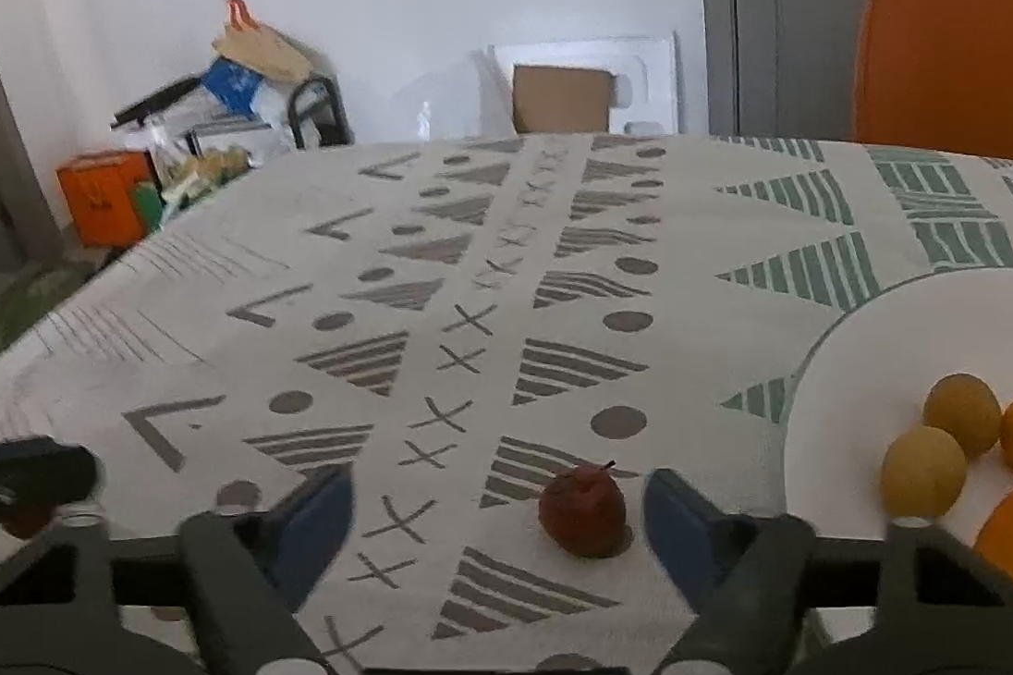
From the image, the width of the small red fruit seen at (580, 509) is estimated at 2.5 centimetres.
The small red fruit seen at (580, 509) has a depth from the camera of 18.6 centimetres.
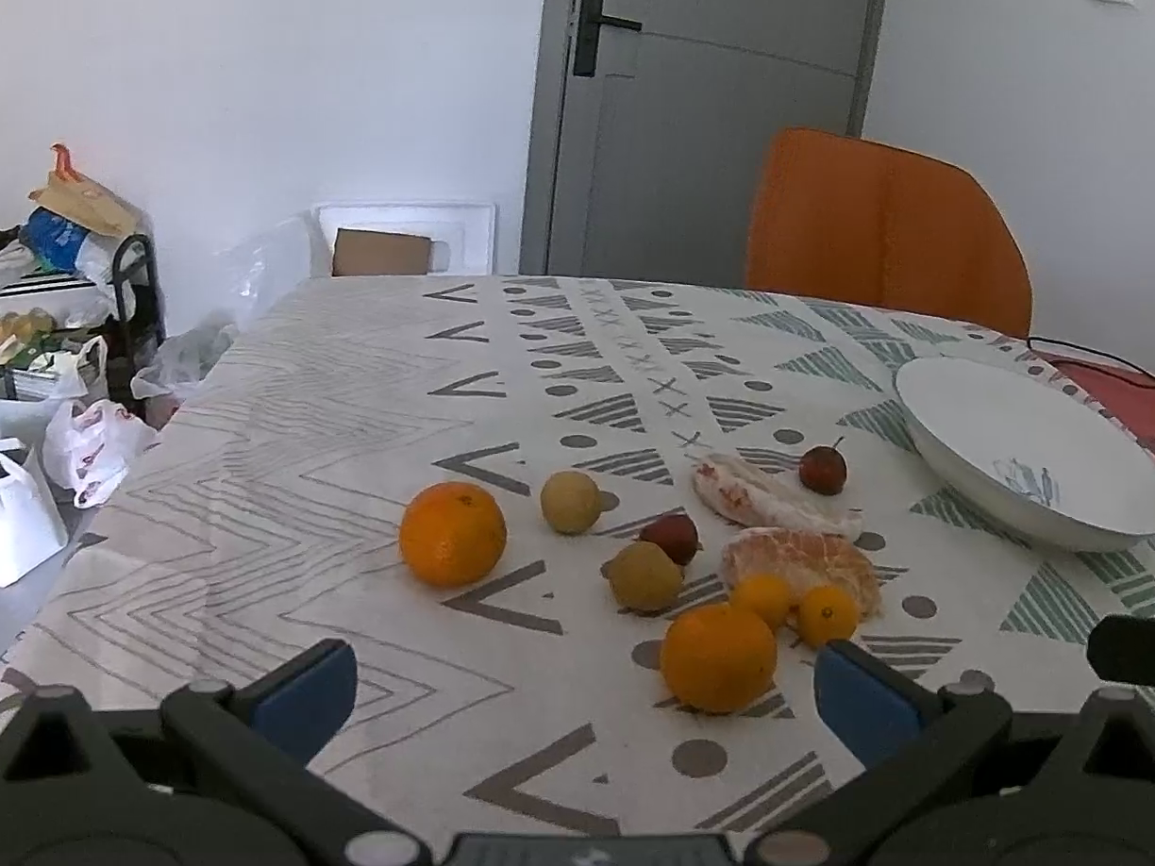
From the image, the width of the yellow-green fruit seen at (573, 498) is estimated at 2.5 centimetres.
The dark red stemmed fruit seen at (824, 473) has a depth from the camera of 35.0 centimetres.
